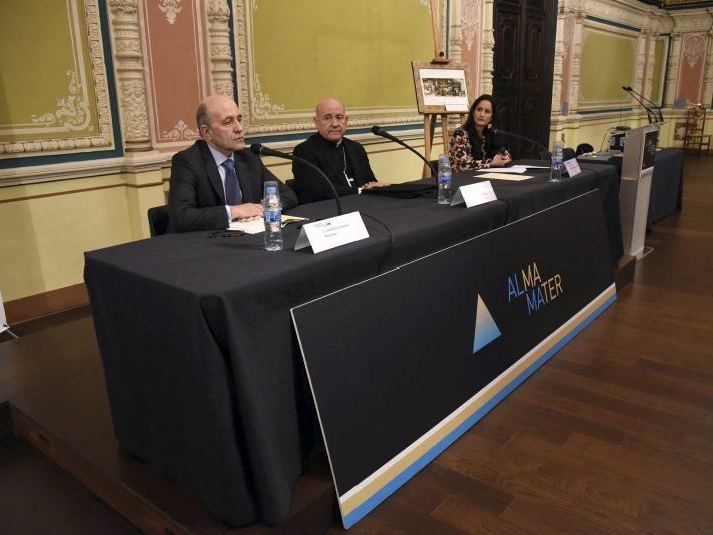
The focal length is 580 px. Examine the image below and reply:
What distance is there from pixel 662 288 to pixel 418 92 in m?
2.25

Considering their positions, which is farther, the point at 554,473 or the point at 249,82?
the point at 249,82

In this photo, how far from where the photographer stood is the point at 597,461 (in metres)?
1.87

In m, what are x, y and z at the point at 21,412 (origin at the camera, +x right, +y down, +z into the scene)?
(-1.13, 0.49, 2.00)

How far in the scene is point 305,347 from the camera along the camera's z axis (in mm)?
1479

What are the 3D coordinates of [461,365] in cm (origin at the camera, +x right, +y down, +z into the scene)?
(36, 34, 200)

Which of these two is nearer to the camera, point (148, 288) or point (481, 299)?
point (148, 288)

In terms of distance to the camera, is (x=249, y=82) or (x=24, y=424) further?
(x=249, y=82)

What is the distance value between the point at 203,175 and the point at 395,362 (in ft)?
3.55

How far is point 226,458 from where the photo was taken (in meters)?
1.38

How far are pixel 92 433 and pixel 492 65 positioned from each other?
569 centimetres

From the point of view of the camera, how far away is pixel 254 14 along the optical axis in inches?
155

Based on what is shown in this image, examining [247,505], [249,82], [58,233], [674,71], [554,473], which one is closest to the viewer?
[247,505]

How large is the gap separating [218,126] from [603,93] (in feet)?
30.0

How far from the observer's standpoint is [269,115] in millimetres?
4171

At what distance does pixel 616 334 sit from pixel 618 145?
7.14 ft

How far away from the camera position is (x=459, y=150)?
374cm

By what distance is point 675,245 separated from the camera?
4506 mm

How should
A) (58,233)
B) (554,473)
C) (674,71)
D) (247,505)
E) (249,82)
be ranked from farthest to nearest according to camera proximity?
1. (674,71)
2. (249,82)
3. (58,233)
4. (554,473)
5. (247,505)

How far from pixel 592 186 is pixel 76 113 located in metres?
2.88

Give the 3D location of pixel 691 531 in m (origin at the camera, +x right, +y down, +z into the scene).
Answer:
(0.91, 0.71, 1.55)

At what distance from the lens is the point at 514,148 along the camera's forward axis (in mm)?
7819

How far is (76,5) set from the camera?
10.1ft
